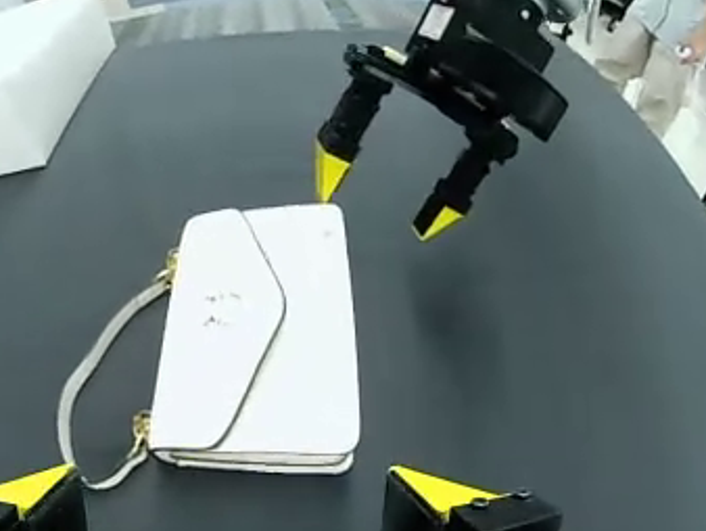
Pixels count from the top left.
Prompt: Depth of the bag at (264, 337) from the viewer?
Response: 0.285 m

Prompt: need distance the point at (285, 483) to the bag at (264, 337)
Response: 0.107 m

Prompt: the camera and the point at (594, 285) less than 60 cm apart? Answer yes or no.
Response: yes

